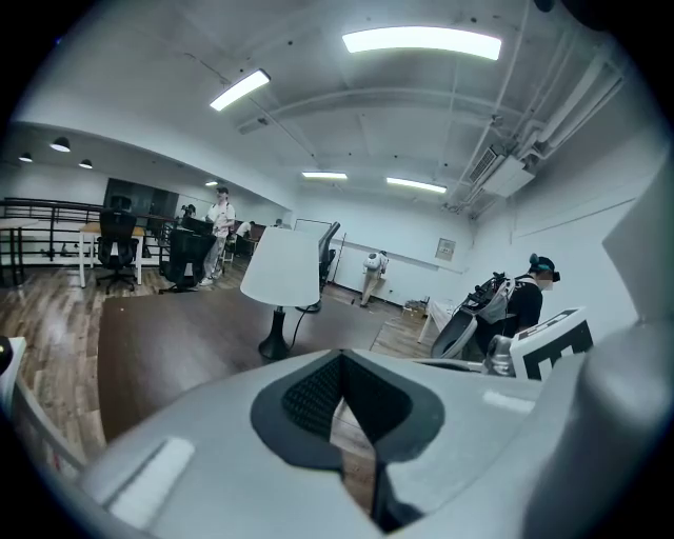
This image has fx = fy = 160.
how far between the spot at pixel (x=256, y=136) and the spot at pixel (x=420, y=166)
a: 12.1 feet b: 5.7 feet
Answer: a
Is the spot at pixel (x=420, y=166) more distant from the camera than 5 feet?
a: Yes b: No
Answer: a
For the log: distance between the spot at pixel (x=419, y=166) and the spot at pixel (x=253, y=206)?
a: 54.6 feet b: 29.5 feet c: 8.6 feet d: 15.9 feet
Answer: d
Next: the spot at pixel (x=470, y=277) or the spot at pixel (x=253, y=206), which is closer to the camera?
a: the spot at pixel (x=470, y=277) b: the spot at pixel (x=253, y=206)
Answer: a
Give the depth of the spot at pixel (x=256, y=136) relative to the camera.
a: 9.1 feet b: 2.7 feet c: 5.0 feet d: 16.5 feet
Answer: a
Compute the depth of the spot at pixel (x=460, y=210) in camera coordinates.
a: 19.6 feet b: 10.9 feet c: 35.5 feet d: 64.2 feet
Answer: b
